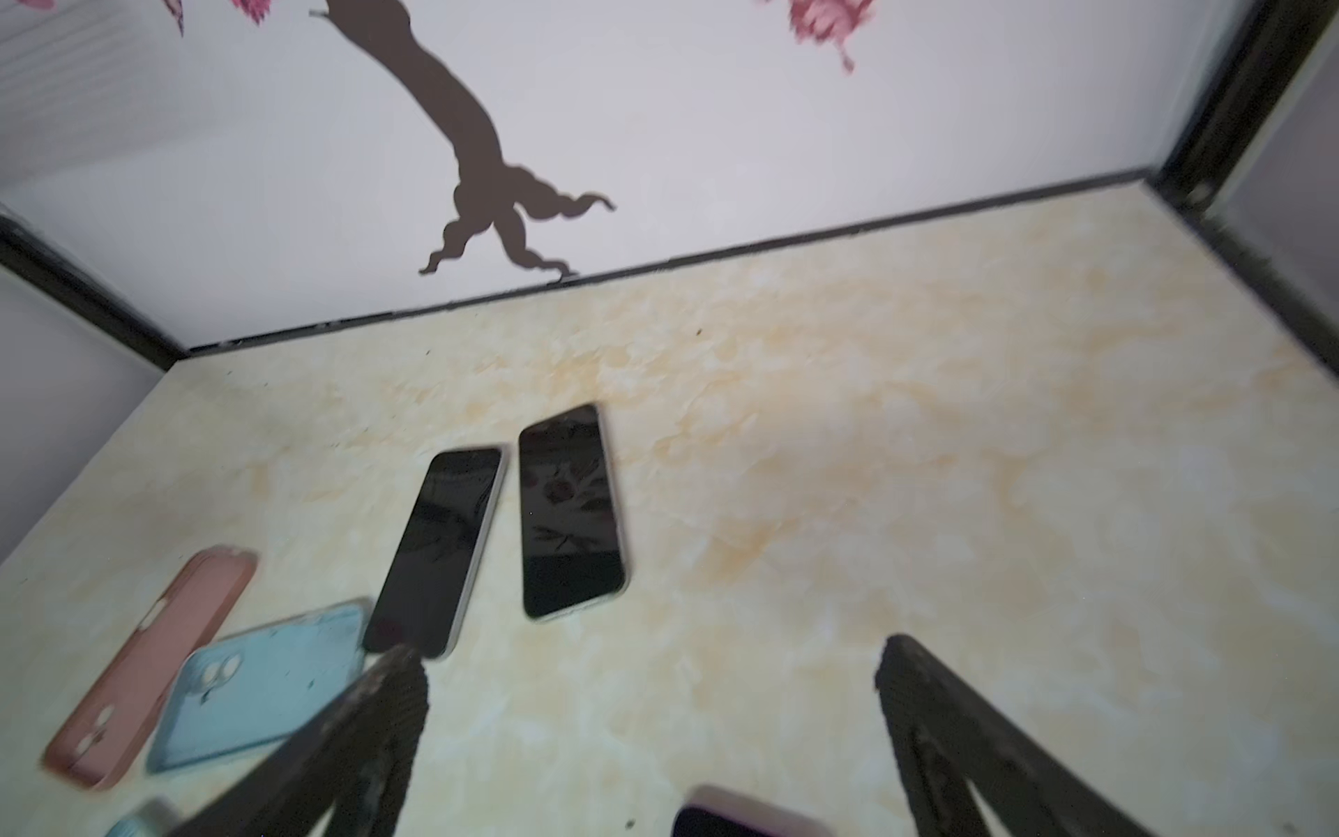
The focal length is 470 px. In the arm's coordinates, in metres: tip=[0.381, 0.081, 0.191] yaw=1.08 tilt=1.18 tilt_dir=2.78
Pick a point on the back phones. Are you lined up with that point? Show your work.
Back phones: pixel (569, 508)
Spot straight below the gripper: (758, 750)
Error right in the picture ≈ -0.109 m
Error up in the picture ≈ 0.134 m
Picture right, in the arm's axes = (cos(yaw), sin(yaw)) = (cos(1.08), sin(1.08)) = (0.471, 0.882)
Picture up, in the arm's axes = (-sin(yaw), cos(yaw)) = (-0.882, 0.471)
Move = error right × picture right + error up × picture up = -0.109 × (0.471, 0.882) + 0.134 × (-0.882, 0.471) = (-0.170, -0.033) m
Goal = tip + move = (0.381, 0.081) + (-0.170, -0.033) = (0.211, 0.048) m
Distance to move = √((-0.170)² + (-0.033)²) = 0.173 m
Lined up (within 0.02 m)? 0.173 ≥ 0.02, so no
